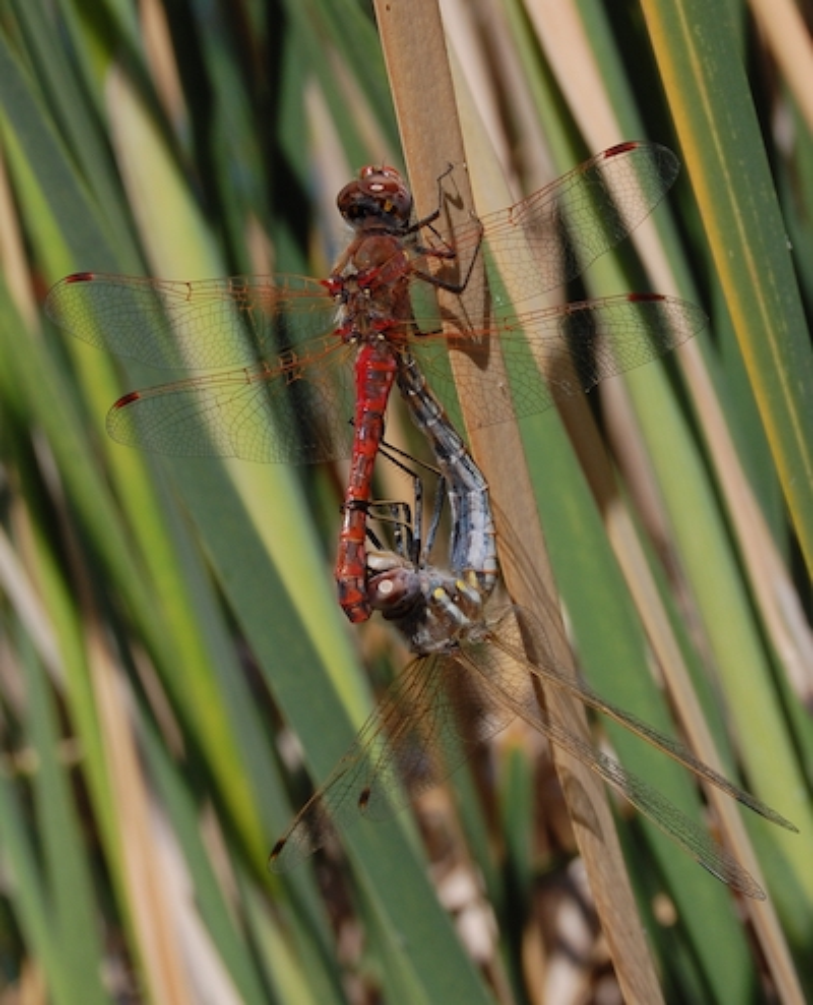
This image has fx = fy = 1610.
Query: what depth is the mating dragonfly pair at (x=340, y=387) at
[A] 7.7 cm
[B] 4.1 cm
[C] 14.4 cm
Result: C
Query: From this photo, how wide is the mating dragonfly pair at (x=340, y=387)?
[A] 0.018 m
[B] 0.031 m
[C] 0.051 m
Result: C
